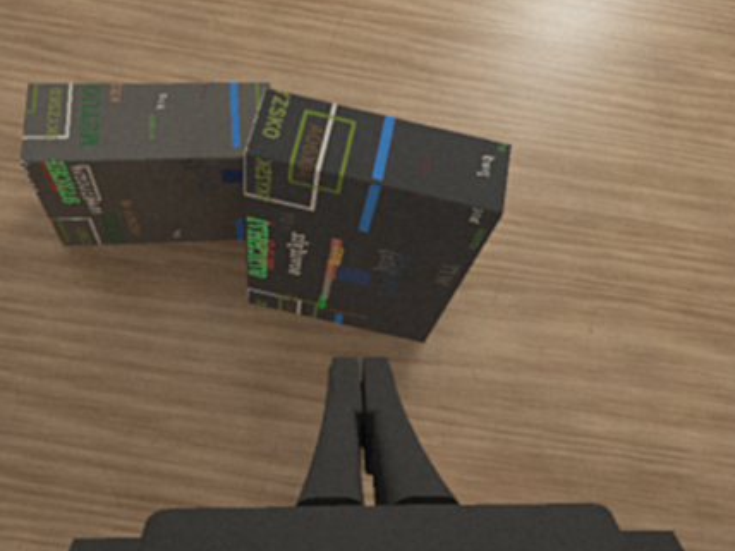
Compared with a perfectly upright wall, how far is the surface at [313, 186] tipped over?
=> 0 degrees
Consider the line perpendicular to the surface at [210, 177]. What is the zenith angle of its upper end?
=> 90 degrees
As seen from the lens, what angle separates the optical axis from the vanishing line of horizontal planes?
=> 63 degrees
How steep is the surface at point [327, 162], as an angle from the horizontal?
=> 1 degree
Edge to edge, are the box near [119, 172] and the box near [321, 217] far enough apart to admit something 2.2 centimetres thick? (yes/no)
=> No
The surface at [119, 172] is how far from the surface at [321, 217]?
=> 14.4 centimetres
